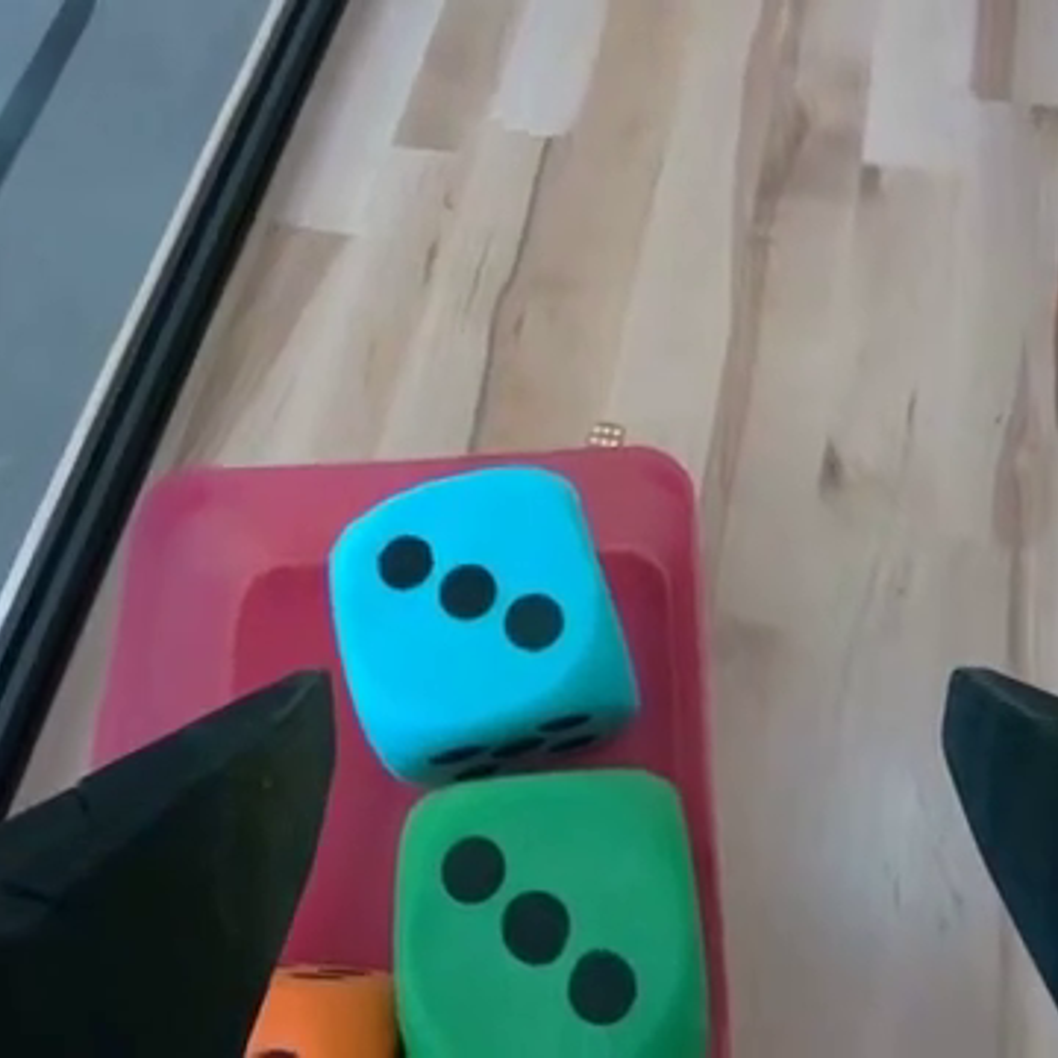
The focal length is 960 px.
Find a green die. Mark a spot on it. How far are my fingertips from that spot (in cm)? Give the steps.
Where the fingertips would meet: at (648, 703), depth ≈ 11.0 cm
Green die: at (548, 924), depth ≈ 24.0 cm
Forward = object depth − fingertip depth = 24.0 − 11.0 = 13.0 cm
Right of the fingertips ≈ -1.3 cm
Down from the fingertips ≈ 7.9 cm
Distance = √(forward² + right² + down²) = √(13.0² + (-1.3)² + 7.9²) = 15.3 cm
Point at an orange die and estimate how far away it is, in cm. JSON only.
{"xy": [327, 1015], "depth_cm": 23.9}
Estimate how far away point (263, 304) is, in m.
0.43
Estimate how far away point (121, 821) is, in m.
0.07
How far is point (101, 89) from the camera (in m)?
1.73
